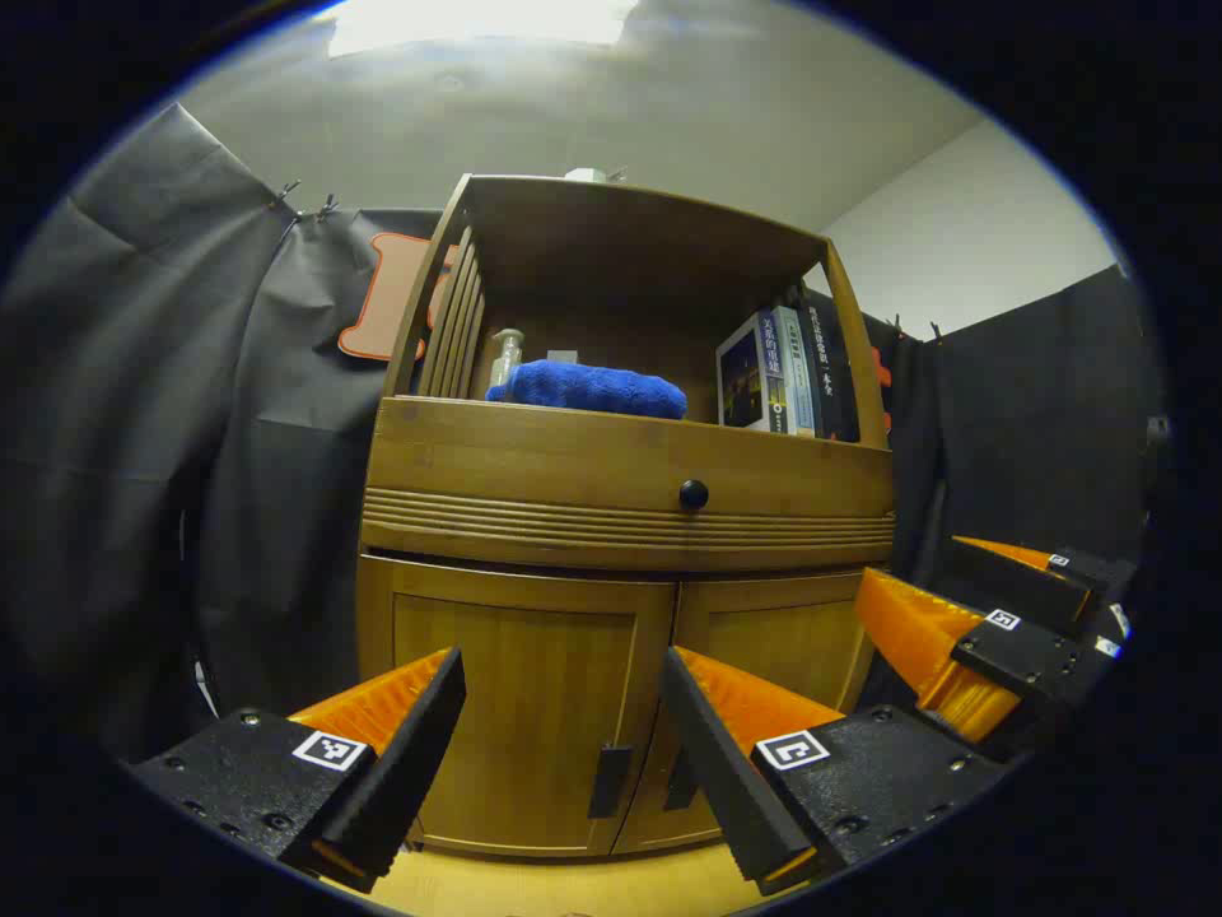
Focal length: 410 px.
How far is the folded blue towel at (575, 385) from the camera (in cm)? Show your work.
Real size ~ 17.8 cm
Opposite edges: (510, 379), (687, 397)
Size in pixels = sqrt((687 - 510)**2 + (397 - 379)**2) = 178 px
Distance from the camera = focal length * real size / size in pixels = 410 * 17.8 / 178 = 41.0 cm
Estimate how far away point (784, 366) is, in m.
0.506
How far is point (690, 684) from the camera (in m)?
0.113
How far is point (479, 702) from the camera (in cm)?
29.0
